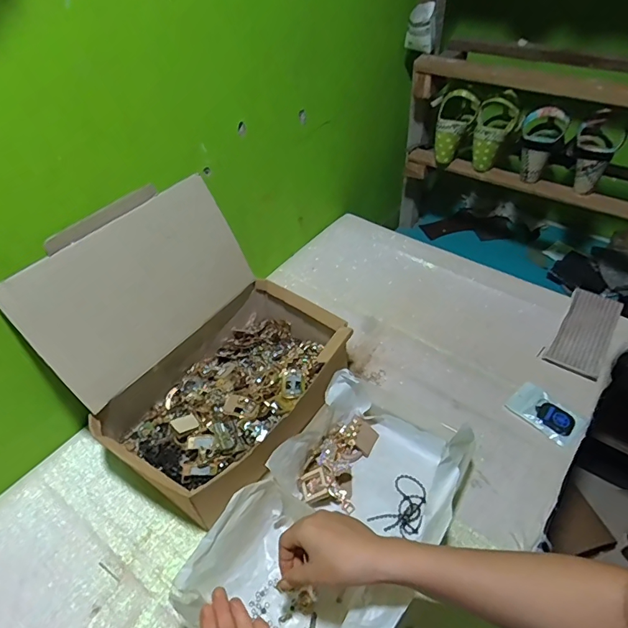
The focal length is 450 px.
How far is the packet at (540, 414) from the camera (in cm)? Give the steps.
Edge pixels: (514, 393), (581, 439)
True size ~ 12.2 cm
Apparent size = sqrt((581 - 514)**2 + (439 - 393)**2) = 81 px
Distance = focal length * true size / apparent size = 450 * 12.2 / 81 = 67.8 cm
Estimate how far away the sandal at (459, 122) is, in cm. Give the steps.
Edge pixels: (466, 89), (438, 165)
True size ~ 17.1 cm
Apparent size = sqrt((466 - 438)**2 + (165 - 89)**2) = 81 px
Distance = focal length * true size / apparent size = 450 * 17.1 / 81 = 95.0 cm
